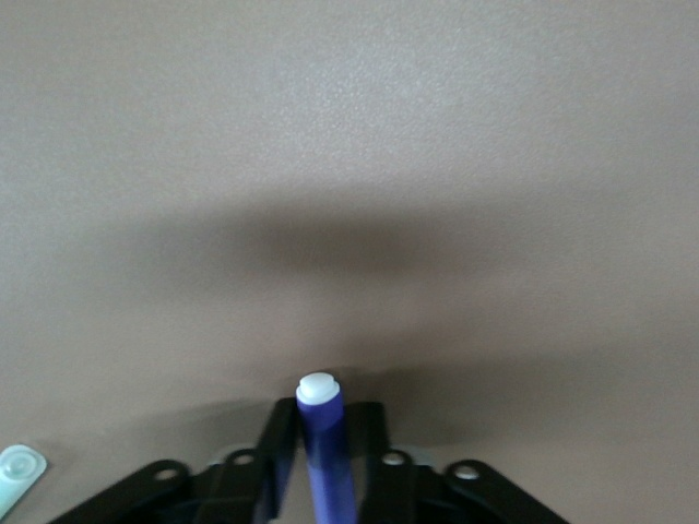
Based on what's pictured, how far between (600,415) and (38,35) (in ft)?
0.737

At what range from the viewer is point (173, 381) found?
0.502ft

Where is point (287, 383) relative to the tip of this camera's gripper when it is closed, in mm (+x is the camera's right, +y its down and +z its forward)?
(-13, -20, -12)

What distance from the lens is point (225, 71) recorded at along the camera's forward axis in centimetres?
12.9

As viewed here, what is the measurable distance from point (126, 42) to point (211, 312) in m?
0.089

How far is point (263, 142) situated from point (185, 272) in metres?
0.051

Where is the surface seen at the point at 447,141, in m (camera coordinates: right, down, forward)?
(0.030, -0.039, 0.133)

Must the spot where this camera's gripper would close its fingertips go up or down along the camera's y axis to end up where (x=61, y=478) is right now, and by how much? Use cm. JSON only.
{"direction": "down", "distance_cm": 2.0}

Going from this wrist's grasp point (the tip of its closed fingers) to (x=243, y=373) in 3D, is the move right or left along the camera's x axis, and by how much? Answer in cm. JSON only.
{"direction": "left", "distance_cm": 2.9}

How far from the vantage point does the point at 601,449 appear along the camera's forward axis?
0.510ft

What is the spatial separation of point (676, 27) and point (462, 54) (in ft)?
0.206

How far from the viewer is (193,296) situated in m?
0.146

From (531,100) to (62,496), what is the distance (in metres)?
0.222

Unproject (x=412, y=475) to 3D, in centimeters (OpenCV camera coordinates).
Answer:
(1.6, 5.5, 11.1)

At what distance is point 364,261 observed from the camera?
0.467ft

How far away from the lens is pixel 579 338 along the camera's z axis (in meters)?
0.146

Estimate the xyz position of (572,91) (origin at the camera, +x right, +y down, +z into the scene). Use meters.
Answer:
(0.067, -0.054, 0.129)

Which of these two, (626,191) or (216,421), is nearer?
(626,191)

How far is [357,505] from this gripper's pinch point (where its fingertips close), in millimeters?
34

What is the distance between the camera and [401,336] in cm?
14.8

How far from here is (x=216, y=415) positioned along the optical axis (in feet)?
0.511

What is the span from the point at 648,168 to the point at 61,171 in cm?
18.9

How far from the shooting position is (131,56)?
5.07 inches

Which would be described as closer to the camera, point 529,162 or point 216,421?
point 529,162
